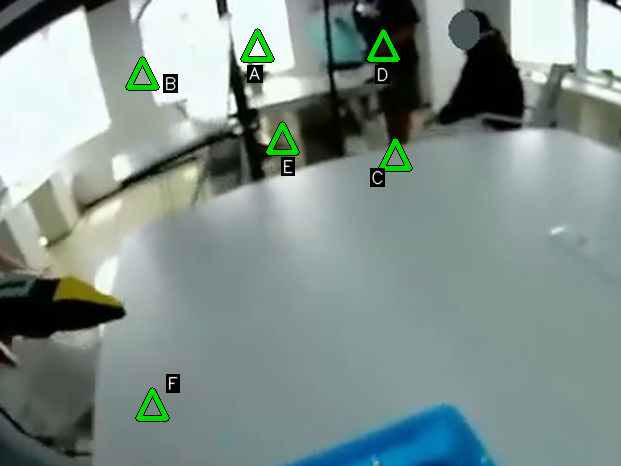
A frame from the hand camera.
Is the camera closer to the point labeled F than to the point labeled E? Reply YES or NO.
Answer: YES
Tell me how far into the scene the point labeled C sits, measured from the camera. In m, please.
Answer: approx. 0.74m
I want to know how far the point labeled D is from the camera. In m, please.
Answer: approx. 2.01m
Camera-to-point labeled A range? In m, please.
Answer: approx. 3.65m
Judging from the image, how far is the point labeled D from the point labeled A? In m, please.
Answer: approx. 2.14m
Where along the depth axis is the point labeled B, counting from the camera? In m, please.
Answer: approx. 3.44m
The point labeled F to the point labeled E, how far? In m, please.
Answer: approx. 2.76m
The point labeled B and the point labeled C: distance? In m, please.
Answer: approx. 3.77m
